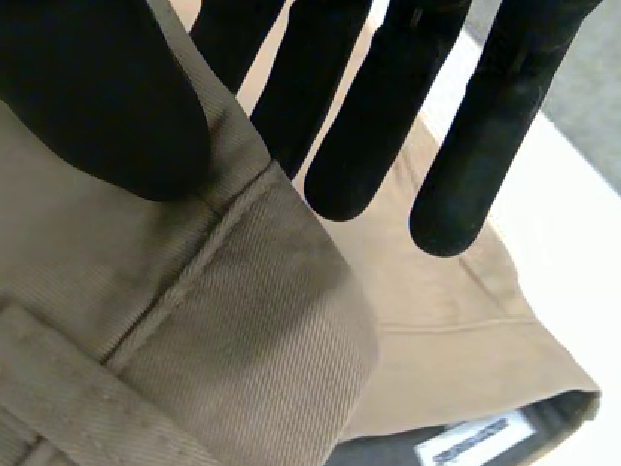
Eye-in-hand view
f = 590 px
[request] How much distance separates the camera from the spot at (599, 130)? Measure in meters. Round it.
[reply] 0.63 m.
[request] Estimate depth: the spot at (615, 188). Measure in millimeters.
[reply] 637 mm.
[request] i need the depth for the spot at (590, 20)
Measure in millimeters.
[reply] 599 mm.
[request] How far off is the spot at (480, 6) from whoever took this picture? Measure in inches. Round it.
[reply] 25 in.
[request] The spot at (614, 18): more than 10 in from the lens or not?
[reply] Yes.
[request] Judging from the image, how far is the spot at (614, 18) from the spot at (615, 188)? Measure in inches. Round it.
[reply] 7 in.
